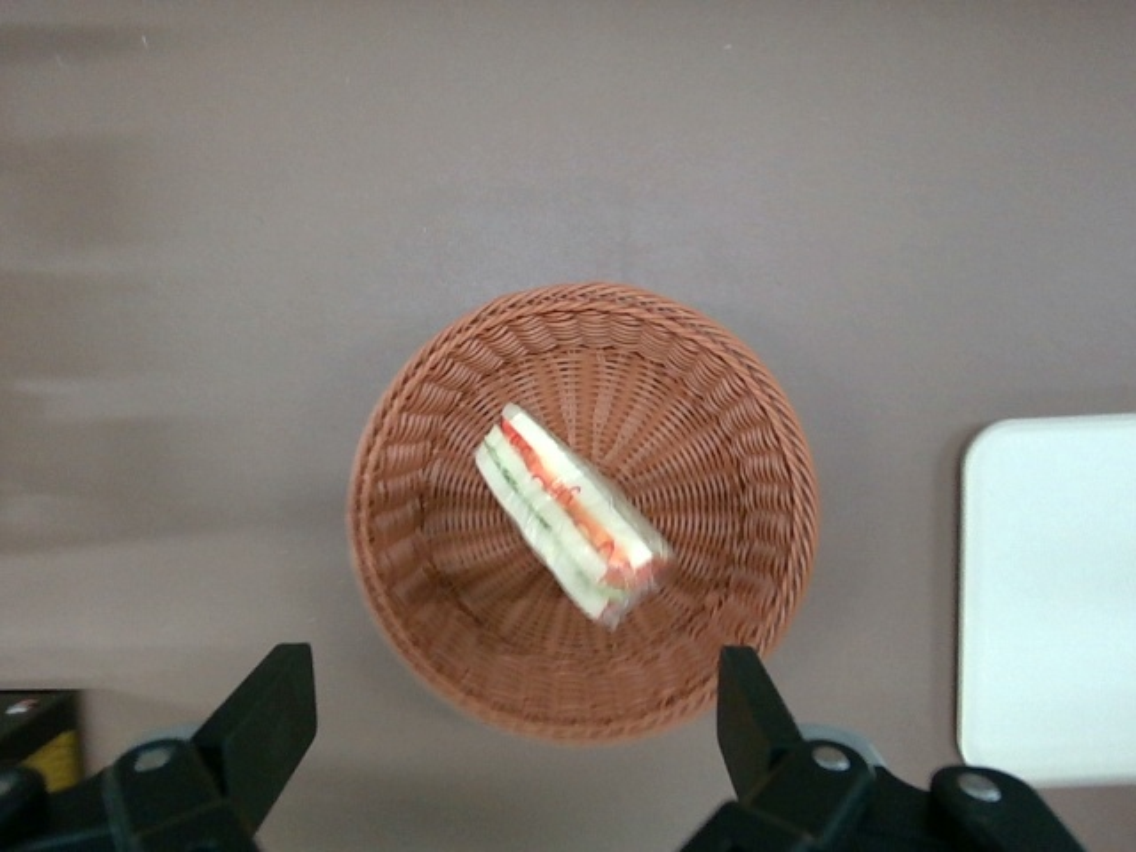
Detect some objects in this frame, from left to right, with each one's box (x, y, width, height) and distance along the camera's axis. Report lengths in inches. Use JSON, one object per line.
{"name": "black and yellow box", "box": [0, 690, 83, 102], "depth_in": 17.9}
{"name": "brown wicker basket", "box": [348, 284, 468, 458], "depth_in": 18.2}
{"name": "wrapped sandwich", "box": [476, 405, 195, 223], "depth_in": 14.5}
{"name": "white cutting board", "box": [958, 415, 178, 370], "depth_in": 19.5}

